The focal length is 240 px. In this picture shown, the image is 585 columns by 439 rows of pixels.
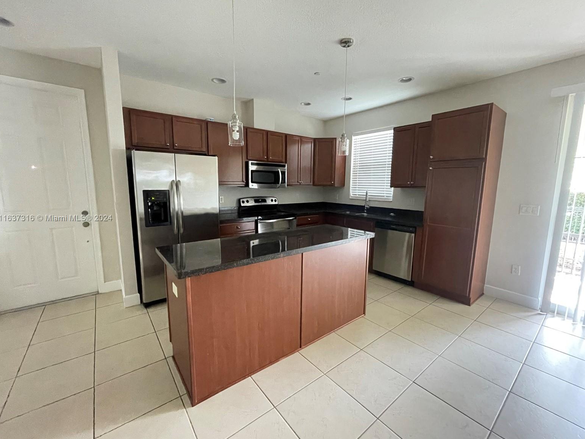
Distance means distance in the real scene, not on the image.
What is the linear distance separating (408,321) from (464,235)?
4.07ft

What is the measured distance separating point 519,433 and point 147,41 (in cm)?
415

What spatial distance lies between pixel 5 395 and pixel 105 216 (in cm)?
199

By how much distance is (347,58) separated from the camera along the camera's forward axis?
257 centimetres

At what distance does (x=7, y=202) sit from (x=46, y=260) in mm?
736

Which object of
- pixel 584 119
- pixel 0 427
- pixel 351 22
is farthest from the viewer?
pixel 584 119

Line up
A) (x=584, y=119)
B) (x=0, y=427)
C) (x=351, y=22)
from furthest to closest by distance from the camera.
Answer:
(x=584, y=119) → (x=351, y=22) → (x=0, y=427)

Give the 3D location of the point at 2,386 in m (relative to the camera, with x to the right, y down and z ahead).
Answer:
(-2.06, 1.18, 1.71)

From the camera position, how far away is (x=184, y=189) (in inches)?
114

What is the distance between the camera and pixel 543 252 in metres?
2.72

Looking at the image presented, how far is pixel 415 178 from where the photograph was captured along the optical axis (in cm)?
350

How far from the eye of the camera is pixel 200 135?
3352 mm

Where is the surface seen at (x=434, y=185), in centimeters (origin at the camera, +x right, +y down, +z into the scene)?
(182, -44, 306)

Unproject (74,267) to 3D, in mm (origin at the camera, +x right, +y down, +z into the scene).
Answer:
(-2736, 608, 3012)

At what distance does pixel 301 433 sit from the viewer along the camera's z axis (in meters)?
1.39

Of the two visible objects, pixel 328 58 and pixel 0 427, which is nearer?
pixel 0 427

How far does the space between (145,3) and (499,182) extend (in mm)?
4060

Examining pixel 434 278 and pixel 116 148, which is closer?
pixel 116 148

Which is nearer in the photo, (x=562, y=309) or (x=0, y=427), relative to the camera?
(x=0, y=427)

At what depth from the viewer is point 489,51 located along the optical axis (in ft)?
7.80

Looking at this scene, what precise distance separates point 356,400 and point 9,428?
211cm

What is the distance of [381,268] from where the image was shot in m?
3.72

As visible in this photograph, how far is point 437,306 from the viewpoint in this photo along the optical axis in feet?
9.43
